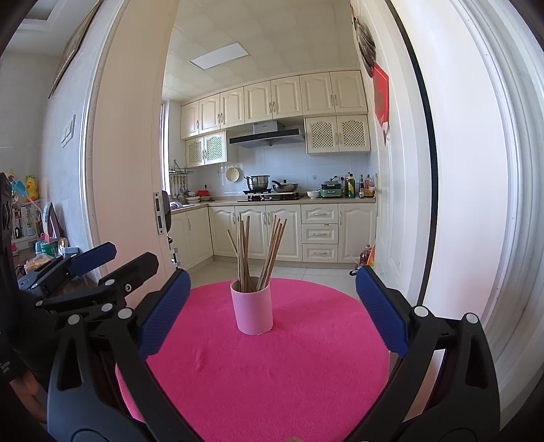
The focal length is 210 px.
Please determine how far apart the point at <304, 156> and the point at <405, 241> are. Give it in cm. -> 225.6 centimetres
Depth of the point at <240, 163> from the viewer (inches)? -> 118.3 inches
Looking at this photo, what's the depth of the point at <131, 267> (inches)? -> 4.7 inches
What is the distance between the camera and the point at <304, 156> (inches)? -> 104.6 inches
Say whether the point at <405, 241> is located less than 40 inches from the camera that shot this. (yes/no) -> yes
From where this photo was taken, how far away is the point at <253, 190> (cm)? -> 267.8 centimetres
